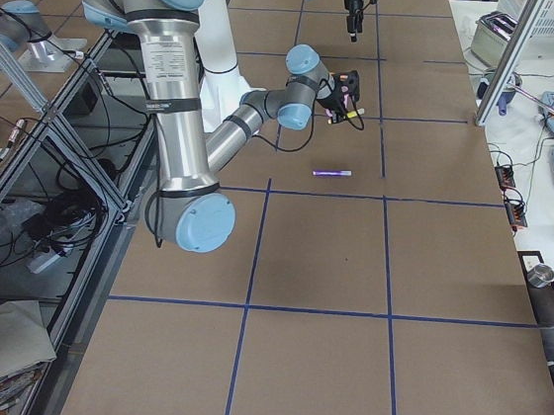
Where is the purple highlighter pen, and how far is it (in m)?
(318, 172), 1.297 m
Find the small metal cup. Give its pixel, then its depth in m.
(540, 276), 1.089 m
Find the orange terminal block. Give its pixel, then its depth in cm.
(514, 209), 128.8 cm
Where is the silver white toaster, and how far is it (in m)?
(493, 32), 1.750 m
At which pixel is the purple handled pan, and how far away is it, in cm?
(507, 97), 161.5 cm
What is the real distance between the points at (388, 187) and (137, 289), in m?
0.853
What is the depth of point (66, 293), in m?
1.792
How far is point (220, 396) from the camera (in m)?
0.896
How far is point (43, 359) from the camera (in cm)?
157.5
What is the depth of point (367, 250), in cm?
112.6
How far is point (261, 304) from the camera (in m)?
1.029
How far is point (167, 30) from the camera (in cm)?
60.4
